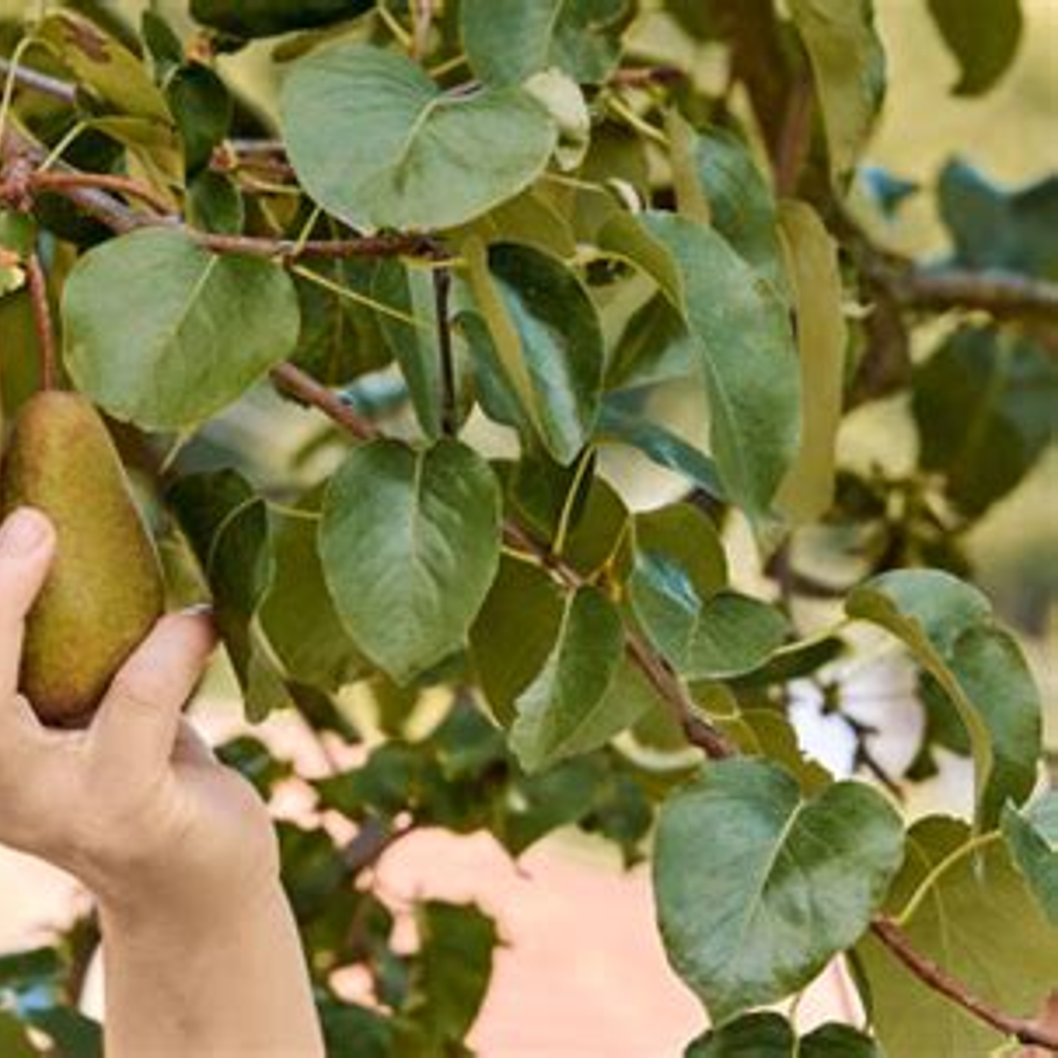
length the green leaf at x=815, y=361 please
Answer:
about 10 centimetres
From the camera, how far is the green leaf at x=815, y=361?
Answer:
about 165 centimetres
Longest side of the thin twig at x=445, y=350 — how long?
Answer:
about 5 centimetres
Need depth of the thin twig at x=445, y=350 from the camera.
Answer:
about 149 centimetres
